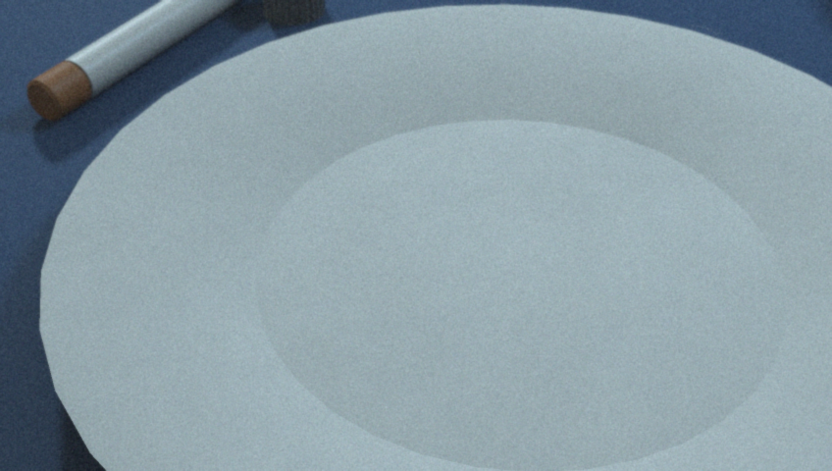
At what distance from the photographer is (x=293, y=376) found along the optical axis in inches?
10.71

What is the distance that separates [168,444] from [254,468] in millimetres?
19

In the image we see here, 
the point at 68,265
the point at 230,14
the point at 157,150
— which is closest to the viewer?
the point at 68,265

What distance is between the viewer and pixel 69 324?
26.9 cm

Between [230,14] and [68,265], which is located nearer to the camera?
[68,265]

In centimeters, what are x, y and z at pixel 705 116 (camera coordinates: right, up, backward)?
(8.7, 3.6, -34.7)

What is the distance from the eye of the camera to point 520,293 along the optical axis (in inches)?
11.59

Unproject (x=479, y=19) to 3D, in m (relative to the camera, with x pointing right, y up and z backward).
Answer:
(0.021, 0.072, -0.382)

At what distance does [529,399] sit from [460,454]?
0.02m

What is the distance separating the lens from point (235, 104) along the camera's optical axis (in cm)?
34.6

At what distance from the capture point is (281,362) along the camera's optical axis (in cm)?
27.5

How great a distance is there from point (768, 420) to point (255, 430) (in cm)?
11.4

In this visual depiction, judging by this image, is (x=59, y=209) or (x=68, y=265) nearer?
(x=68, y=265)

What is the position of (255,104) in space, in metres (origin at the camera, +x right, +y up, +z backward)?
(-0.048, 0.039, -0.347)

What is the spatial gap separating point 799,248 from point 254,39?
19.9cm

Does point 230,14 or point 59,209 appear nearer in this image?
point 59,209

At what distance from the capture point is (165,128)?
13.11 inches

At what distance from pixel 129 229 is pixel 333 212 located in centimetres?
5.6

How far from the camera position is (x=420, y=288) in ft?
0.97

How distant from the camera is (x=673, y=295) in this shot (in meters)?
0.29

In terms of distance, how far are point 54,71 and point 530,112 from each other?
0.15m

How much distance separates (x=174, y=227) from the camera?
0.998 ft

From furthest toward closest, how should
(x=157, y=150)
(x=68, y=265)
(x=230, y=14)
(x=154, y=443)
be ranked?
(x=230, y=14) > (x=157, y=150) > (x=68, y=265) > (x=154, y=443)
